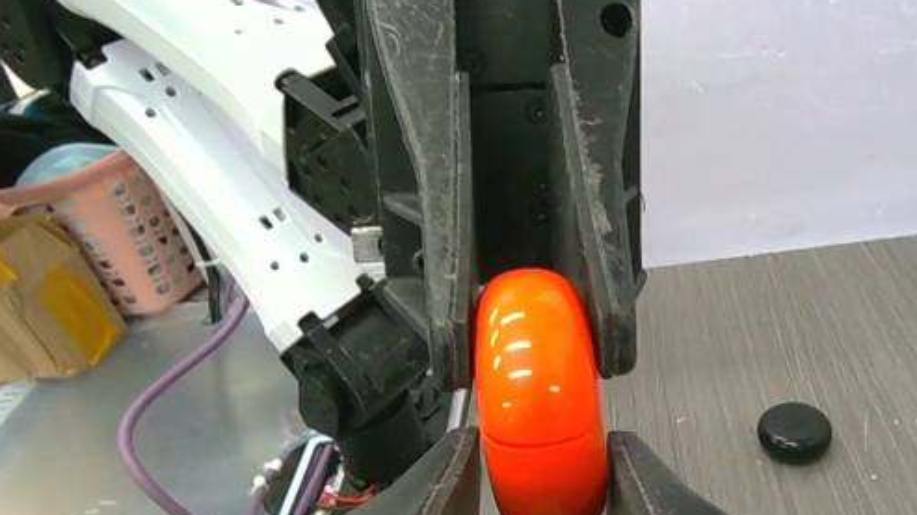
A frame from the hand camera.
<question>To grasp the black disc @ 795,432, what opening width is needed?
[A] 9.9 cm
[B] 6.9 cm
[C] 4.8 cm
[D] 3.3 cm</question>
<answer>C</answer>
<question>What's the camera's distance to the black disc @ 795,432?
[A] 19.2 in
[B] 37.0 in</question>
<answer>A</answer>
